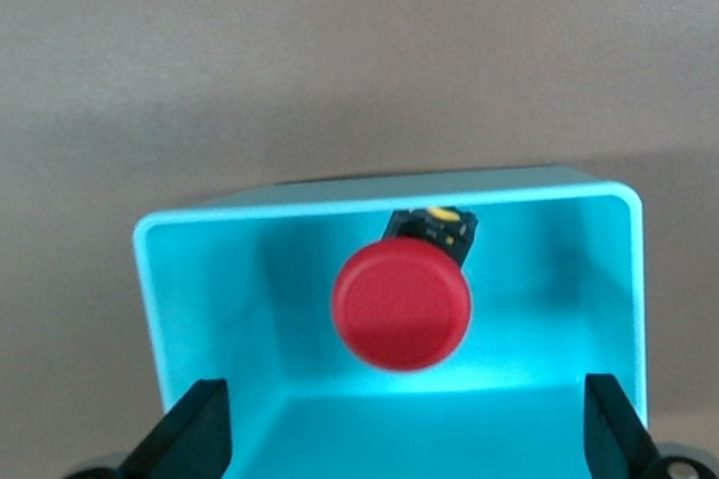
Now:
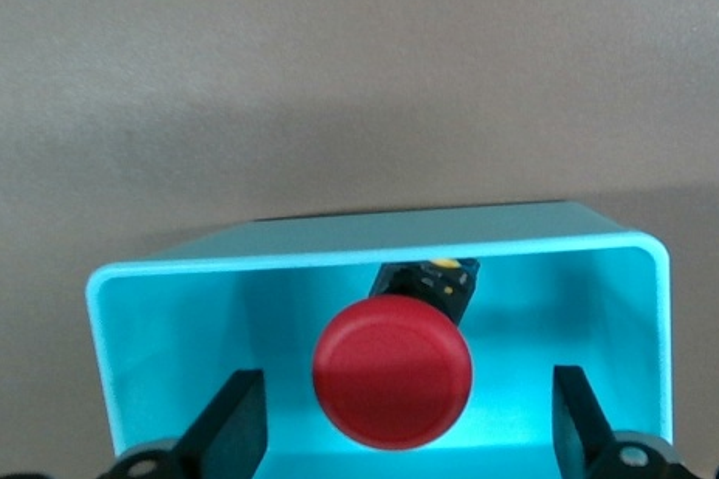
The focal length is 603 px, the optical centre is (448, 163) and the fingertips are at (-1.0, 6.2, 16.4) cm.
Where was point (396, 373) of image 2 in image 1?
[405, 304]
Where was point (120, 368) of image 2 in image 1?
[163, 307]
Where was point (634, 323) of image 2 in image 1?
[614, 271]
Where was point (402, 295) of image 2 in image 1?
[409, 237]
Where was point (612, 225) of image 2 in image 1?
[594, 179]
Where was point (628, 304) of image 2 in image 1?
[608, 254]
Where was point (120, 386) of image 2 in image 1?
[163, 324]
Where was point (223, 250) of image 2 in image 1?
[252, 202]
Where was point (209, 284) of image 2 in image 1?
[235, 239]
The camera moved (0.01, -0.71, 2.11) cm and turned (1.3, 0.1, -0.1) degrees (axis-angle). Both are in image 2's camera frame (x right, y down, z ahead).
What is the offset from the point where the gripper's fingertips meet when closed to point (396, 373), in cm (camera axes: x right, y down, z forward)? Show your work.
Match in image 1: (405, 304)
Lens distortion: small
Without the rotation = (405, 304) rotated by (-1.3, -0.1, 0.1) degrees = (403, 318)
Shift in y = 318 - 373 = -55 px
Pixels from centre = 318 - 163 = 155 px
Depth = (focal length · move down - pixels from centre · move ahead) / shift = (603 · (-0.71) - 155 · 2.11) / (-55) = (-428.13 - 327.05) / (-55) = -755.18 / (-55) = 13.7 cm
Right of the camera = (x - centre x) · depth / focal length = (396 - 448) · 13.7 / 603 = -1.2 cm
Down from the camera = (y - centre y) · depth / focal length = (373 - 163) · 13.7 / 603 = 4.8 cm
Offset = (right, down, depth) - fingertips = (-1.2, 4.8, 13.7) - (-1.0, 6.2, 16.4) = (-0.2, -1.4, -2.7) cm
Between the fingers? maybe
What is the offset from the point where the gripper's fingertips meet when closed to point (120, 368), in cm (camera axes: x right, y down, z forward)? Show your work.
Match in image 1: (163, 307)
Lens distortion: small
Without the rotation = (163, 307) rotated by (-1.3, -0.1, 0.1) degrees = (160, 321)
Shift in y = 321 - 368 = -47 px
Pixels from centre = 321 - 163 = 158 px
Depth = (focal length · move down - pixels from centre · move ahead) / shift = (603 · (-0.71) - 158 · 2.11) / (-47) = (-428.13 - 333.38) / (-47) = -761.51 / (-47) = 16.2 cm
Right of the camera = (x - centre x) · depth / focal length = (120 - 448) · 16.2 / 603 = -8.8 cm
Down from the camera = (y - centre y) · depth / focal length = (368 - 163) · 16.2 / 603 = 5.5 cm
Offset = (right, down, depth) - fingertips = (-8.8, 5.5, 16.2) - (-1.0, 6.2, 16.4) = (-7.8, -0.7, -0.2) cm
Between the fingers? no
